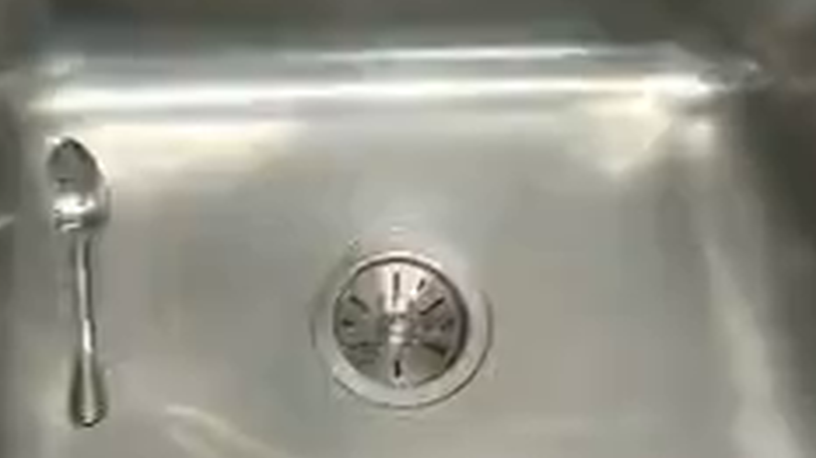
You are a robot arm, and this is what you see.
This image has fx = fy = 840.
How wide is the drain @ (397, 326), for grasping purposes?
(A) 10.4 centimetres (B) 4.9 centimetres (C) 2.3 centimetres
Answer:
A
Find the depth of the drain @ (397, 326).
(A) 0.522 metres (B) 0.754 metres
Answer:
A
